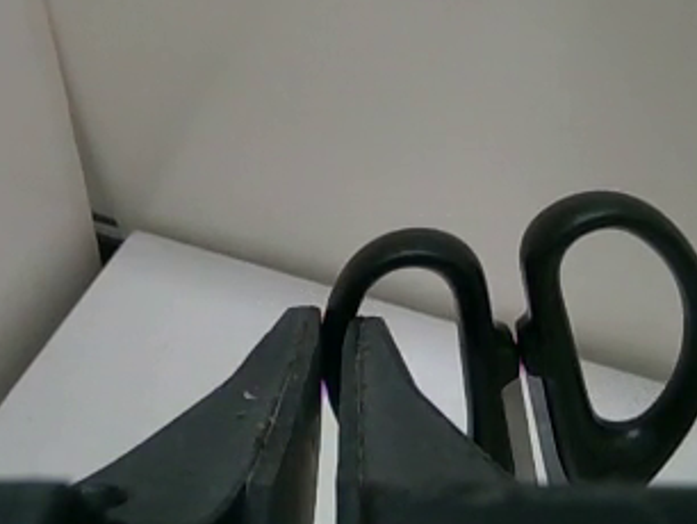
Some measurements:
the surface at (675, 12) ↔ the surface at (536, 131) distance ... 7.8 cm.
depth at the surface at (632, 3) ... 31.8 cm.
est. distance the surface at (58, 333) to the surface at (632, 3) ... 33.5 cm.
